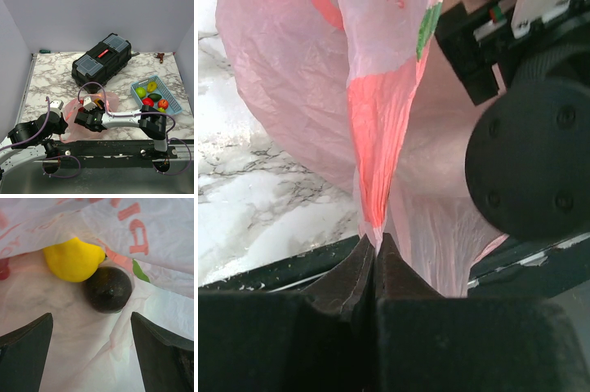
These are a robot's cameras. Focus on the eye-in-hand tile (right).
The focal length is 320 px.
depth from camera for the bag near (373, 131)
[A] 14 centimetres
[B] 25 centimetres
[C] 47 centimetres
A

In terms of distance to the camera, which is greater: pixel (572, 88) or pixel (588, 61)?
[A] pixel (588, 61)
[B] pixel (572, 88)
A

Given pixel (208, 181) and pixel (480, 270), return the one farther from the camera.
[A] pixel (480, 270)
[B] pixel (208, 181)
A

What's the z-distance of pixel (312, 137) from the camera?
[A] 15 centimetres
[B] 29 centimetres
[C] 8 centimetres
B

